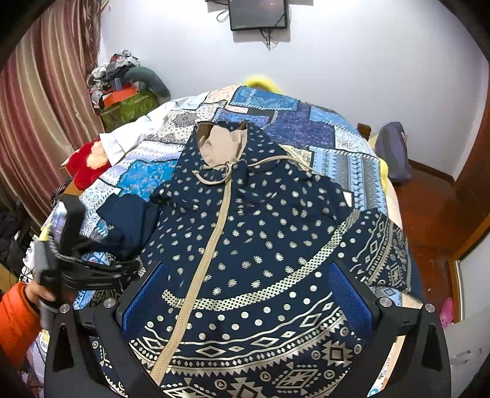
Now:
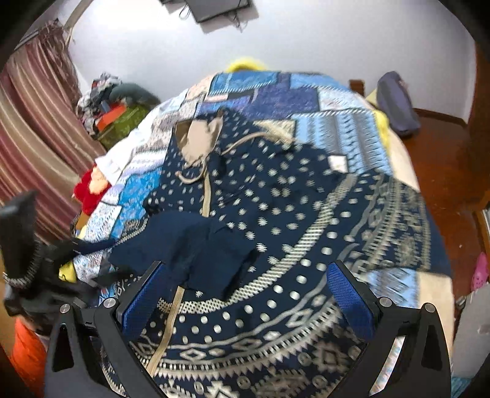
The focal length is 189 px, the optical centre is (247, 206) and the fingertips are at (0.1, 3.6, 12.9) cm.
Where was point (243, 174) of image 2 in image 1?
[265, 190]
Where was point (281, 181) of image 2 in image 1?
[302, 203]
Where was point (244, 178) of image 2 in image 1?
[265, 193]
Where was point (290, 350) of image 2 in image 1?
[305, 348]
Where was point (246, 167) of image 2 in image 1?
[268, 183]
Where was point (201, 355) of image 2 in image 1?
[219, 351]
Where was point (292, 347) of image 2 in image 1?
[306, 346]
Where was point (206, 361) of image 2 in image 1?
[226, 357]
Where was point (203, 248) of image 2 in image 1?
[221, 249]
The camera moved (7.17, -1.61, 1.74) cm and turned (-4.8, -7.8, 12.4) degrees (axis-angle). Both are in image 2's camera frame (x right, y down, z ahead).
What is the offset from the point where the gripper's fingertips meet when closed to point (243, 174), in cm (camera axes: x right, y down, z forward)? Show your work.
Match in image 1: (265, 190)
Lens distortion: small
Without the rotation = (265, 190) rotated by (4.8, 7.8, -12.4) degrees = (286, 167)
Shift in x = 286 − 243 = 43 px
Pixels from centre = 286 − 247 = 39 px
Depth = (focal length × move right − pixels from centre × move ahead) / shift = (189 × 7.17 − 39 × 1.74) / 43 = (1355.13 − 67.86) / 43 = 1287.27 / 43 = 29.9 cm
Right of the camera = (x − centre x) × depth / focal length = (243 − 247) × 29.9 / 189 = -0.6 cm
Down from the camera = (y − centre y) × depth / focal length = (174 − 206) × 29.9 / 189 = -5.1 cm
From the fingertips = (right, down, depth) − fingertips = (-0.6, -5.1, 29.9) − (0.1, 3.6, 12.9) = (-0.7, -8.7, 17.0) cm
Between the fingers? no
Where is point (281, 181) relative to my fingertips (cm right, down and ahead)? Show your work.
Match in image 1: (302, 203)
Lens distortion: small
Without the rotation = (302, 203) rotated by (4.8, 7.8, -12.4) degrees = (328, 171)
Shift in x = 328 − 281 = 47 px
Pixels from centre = 328 − 247 = 81 px
Depth = (focal length × move right − pixels from centre × move ahead) / shift = (189 × 7.17 − 81 × 1.74) / 47 = (1355.13 − 140.94) / 47 = 1214.19 / 47 = 25.8 cm
Right of the camera ≈ 4.8 cm
Down from the camera ≈ -3.6 cm
From the fingertips = (right, down, depth) − fingertips = (4.8, -3.6, 25.8) − (0.1, 3.6, 12.9) = (4.7, -7.2, 12.9) cm
Between the fingers? no
